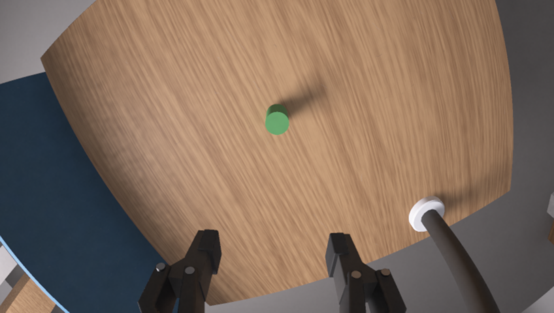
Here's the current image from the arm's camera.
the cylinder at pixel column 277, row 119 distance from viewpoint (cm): 37.9
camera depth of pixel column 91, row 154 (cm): 46.1
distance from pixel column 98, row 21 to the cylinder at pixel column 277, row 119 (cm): 38.6
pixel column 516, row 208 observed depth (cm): 130.7
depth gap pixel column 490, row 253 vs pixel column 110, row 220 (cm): 92.0
